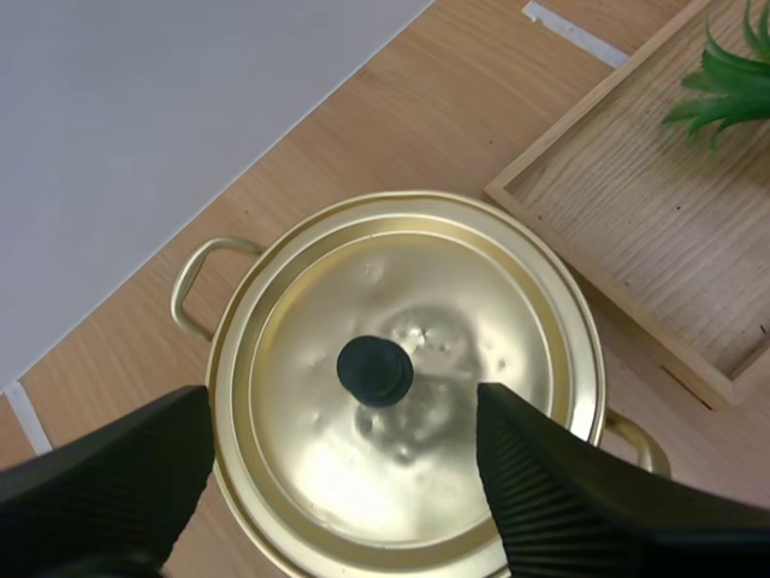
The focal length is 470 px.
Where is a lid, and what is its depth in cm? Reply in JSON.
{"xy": [345, 487], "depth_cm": 19.1}
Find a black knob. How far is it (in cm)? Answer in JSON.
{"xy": [375, 370], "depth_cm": 17.3}
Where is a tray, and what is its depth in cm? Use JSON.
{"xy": [656, 219], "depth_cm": 25.6}
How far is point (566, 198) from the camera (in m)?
0.271
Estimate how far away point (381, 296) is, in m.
0.212
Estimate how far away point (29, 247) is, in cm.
27.6
